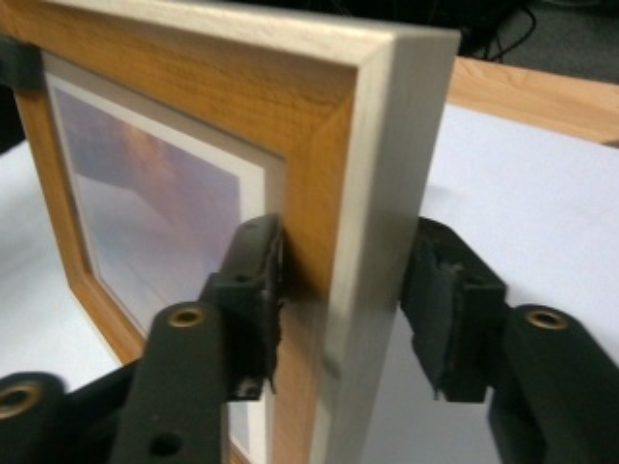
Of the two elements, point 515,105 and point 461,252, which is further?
point 515,105

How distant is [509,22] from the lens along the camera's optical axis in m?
1.610

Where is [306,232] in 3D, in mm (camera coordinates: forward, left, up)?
(91, 1, 0)

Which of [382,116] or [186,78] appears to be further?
[186,78]

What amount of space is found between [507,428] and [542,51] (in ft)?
5.562

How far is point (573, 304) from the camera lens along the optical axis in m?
0.218

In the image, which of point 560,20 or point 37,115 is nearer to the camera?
point 37,115

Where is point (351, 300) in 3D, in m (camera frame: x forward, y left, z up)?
(0.083, -0.008, -0.013)

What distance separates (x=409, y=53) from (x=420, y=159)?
0.87 inches

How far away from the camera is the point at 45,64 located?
0.219 meters

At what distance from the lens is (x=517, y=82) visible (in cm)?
38.1

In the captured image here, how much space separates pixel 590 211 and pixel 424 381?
145 millimetres

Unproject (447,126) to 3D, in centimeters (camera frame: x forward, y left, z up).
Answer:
(33.3, -10.9, 8.3)

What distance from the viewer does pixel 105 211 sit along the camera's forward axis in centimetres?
22.6

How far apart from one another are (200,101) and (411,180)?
0.068 metres

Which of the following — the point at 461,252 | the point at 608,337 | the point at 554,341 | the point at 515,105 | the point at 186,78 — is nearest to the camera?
the point at 554,341

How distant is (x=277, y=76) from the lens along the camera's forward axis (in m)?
0.086

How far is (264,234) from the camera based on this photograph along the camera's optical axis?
0.091m

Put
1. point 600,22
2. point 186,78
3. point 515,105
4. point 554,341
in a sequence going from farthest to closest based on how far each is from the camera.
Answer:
point 600,22 > point 515,105 > point 186,78 > point 554,341

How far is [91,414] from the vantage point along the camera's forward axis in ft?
0.201

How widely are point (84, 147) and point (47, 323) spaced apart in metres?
0.154

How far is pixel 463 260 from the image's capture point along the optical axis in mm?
82

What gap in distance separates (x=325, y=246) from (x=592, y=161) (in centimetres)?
26.5
